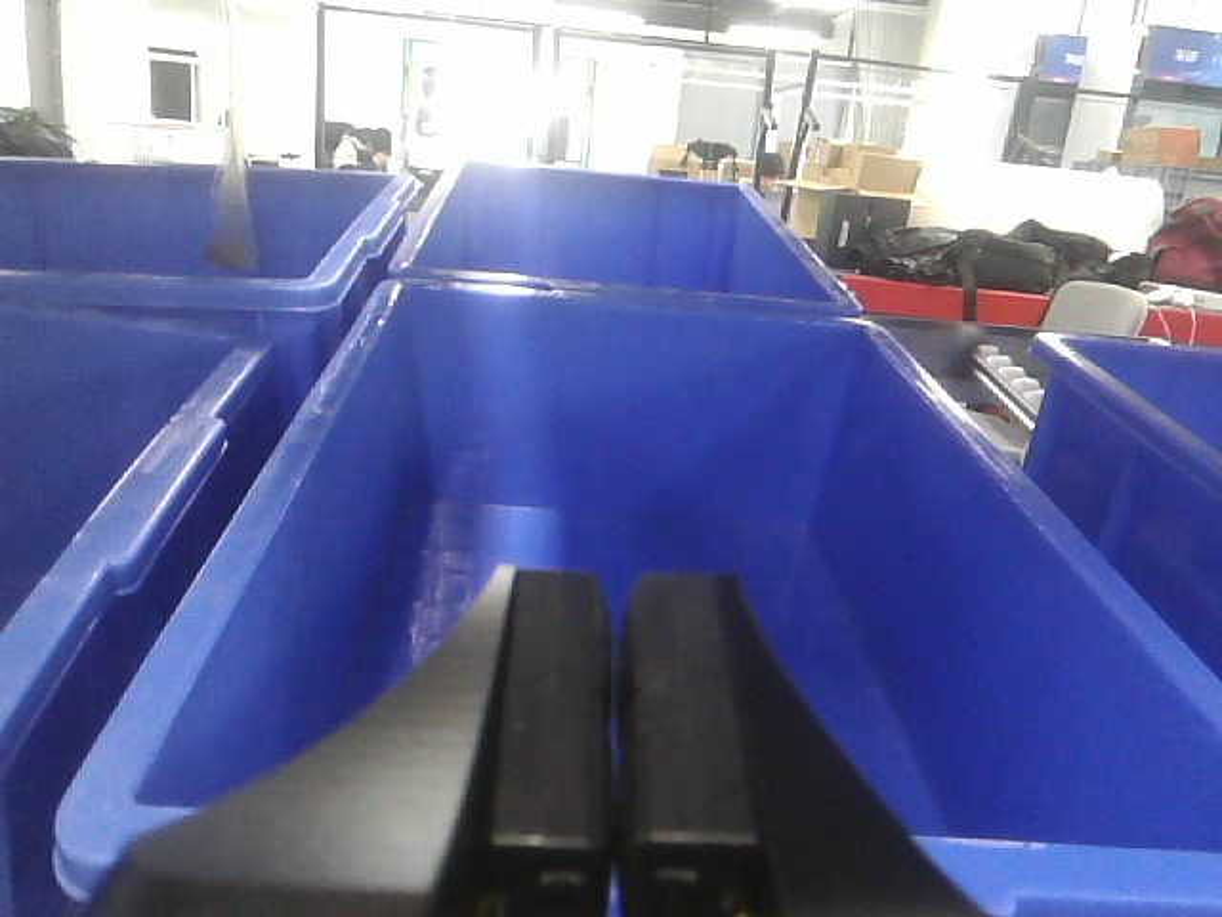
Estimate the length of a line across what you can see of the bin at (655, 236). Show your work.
Real size ≈ 33.6 cm
Edge pixels: (421, 217), (809, 250)
Size in the image = √((809 − 421)² + (250 − 217)²) = 389 px
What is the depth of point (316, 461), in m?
0.41
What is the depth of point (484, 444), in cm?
68.3
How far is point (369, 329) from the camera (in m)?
0.56
